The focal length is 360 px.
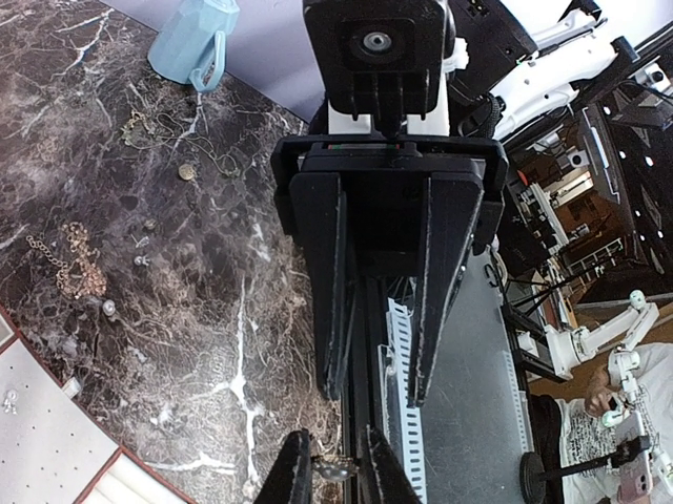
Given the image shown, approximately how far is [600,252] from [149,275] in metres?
4.92

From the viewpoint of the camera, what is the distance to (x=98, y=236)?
9.50 inches

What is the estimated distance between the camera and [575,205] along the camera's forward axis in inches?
161.95

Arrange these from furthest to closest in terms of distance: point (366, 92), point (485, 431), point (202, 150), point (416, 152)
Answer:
point (485, 431) > point (202, 150) > point (416, 152) > point (366, 92)

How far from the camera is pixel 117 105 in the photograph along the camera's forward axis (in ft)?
1.00

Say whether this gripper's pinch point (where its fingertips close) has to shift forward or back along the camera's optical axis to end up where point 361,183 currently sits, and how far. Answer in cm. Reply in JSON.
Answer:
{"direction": "forward", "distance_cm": 4.7}

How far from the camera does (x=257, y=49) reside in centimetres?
48.7

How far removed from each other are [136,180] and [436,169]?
267 millimetres

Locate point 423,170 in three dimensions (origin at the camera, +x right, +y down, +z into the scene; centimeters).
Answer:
(3.6, -3.1, 13.0)

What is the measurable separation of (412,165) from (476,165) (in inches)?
1.06

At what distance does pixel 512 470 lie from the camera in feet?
1.58

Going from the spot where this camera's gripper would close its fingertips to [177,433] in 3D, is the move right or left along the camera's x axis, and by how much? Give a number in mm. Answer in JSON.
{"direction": "left", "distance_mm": 108}

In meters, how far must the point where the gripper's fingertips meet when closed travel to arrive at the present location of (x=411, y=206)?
0.10

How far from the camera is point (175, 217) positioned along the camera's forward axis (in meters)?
0.30

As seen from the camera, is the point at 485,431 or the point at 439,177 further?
the point at 485,431

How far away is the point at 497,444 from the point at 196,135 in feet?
2.04

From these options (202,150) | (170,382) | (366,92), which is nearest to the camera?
(366,92)

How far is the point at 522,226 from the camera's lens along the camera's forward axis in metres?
3.06

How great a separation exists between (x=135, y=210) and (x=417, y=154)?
9.50 inches

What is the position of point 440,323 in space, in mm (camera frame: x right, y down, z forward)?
(36, 22, 109)

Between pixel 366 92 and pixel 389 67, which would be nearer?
pixel 389 67

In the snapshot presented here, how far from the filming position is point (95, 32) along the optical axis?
32.0 centimetres

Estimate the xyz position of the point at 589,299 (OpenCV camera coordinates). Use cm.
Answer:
(200.3, 35.4, 224.7)

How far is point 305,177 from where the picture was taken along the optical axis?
13.6 cm

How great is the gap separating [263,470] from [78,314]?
0.18 meters

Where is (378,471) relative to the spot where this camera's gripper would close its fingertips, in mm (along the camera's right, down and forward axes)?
(9, -6, -24)

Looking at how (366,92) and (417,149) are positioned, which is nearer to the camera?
(366,92)
